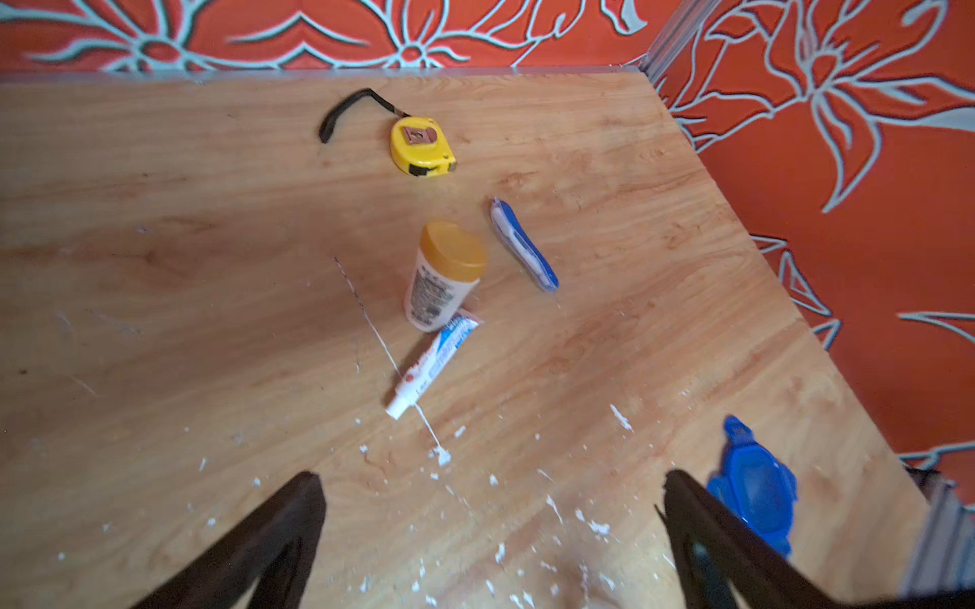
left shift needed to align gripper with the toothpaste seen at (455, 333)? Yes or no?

yes

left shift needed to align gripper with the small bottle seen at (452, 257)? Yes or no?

yes

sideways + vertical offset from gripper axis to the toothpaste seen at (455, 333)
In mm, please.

31 left, 66 down

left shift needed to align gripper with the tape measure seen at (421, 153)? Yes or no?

yes

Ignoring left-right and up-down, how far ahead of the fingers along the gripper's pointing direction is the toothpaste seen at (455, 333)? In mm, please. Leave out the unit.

177

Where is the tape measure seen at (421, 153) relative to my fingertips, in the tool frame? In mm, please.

69 left, 53 up, 291 forward

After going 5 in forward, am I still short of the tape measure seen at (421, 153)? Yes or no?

yes

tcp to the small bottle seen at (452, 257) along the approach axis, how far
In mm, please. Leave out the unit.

118

